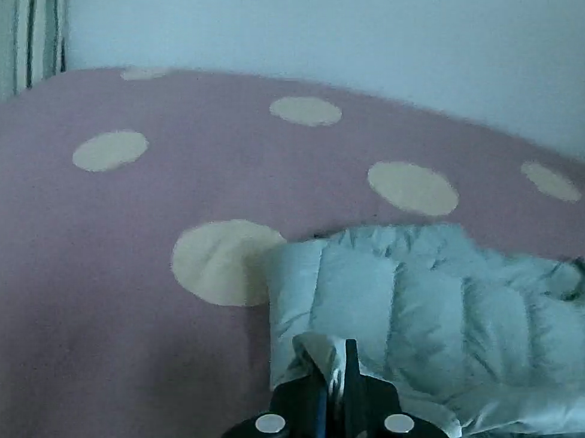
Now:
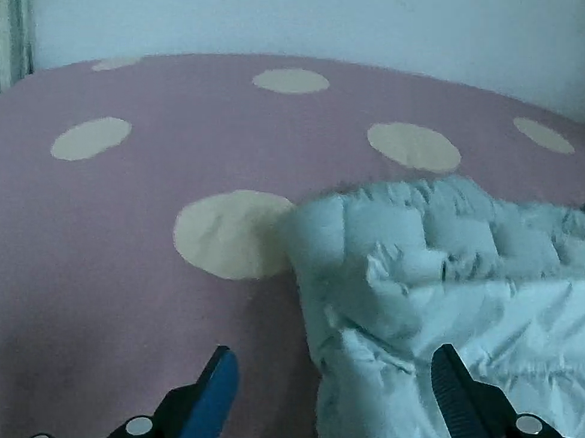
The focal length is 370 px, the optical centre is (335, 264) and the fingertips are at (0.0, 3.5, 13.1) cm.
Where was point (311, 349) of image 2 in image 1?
[270, 384]
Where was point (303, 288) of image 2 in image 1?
[273, 326]
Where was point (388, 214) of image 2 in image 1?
[364, 262]
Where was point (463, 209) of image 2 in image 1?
[443, 260]
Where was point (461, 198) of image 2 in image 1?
[444, 248]
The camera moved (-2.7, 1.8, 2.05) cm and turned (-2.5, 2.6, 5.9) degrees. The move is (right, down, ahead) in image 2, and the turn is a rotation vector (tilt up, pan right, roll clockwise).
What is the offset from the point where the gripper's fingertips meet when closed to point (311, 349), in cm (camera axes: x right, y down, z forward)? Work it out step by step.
Match in image 1: (270, 384)
Lens distortion: small
Without the rotation = (270, 384) rotated by (2.5, -2.6, -5.9) degrees = (265, 374)
Shift in x = 265 - 311 = -46 px
Pixels from centre = 265 - 335 = -70 px
Depth = (focal length * move right - pixels from centre * move ahead) / shift = (370 * (-2.7) - (-70) * 2.05) / (-46) = (-999 - (-143.5)) / (-46) = -855.5 / (-46) = 18.6 cm
Right of the camera = (x - centre x) * depth / focal length = (311 - 335) * 18.6 / 370 = -1.2 cm
Down from the camera = (y - centre y) * depth / focal length = (349 - 264) * 18.6 / 370 = 4.3 cm
Offset = (right, down, depth) - fingertips = (-1.2, 4.3, 18.6) - (0.0, 3.5, 13.1) = (-1.2, 0.8, 5.5) cm
Between the fingers? no
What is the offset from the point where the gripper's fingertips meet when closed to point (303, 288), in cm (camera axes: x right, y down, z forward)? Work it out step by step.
Match in image 1: (273, 326)
Lens distortion: small
Without the rotation = (273, 326) rotated by (2.5, -2.6, -5.9) degrees = (262, 317)
Shift in x = 262 - 303 = -41 px
Pixels from centre = 262 - 335 = -73 px
Depth = (focal length * move right - pixels from centre * move ahead) / shift = (370 * (-2.7) - (-73) * 2.05) / (-41) = (-999 - (-149.65)) / (-41) = -849.35 / (-41) = 20.7 cm
Right of the camera = (x - centre x) * depth / focal length = (303 - 335) * 20.7 / 370 = -1.8 cm
Down from the camera = (y - centre y) * depth / focal length = (288 - 264) * 20.7 / 370 = 1.3 cm
Offset = (right, down, depth) - fingertips = (-1.8, 1.3, 20.7) - (0.0, 3.5, 13.1) = (-1.8, -2.2, 7.6) cm
Between the fingers? no
